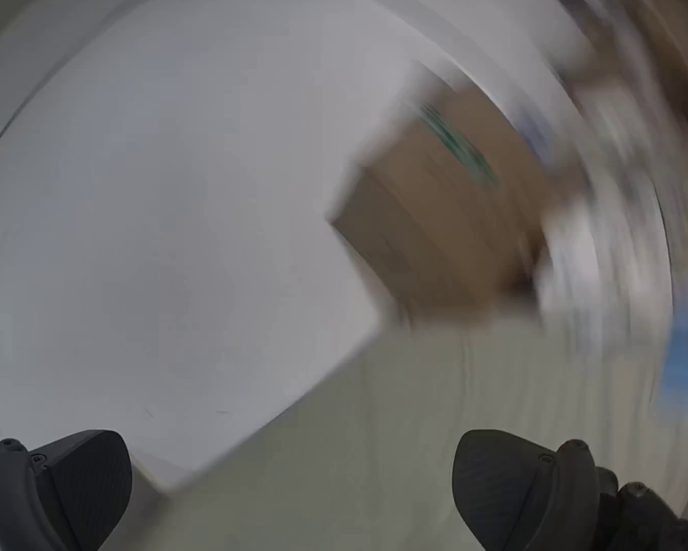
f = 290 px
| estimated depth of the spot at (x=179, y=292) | 112.5 cm |
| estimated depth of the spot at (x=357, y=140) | 132.1 cm |
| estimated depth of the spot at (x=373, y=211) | 86.4 cm |
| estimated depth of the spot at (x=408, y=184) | 70.4 cm |
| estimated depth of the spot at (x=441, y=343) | 84.7 cm |
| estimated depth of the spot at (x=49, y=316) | 95.4 cm |
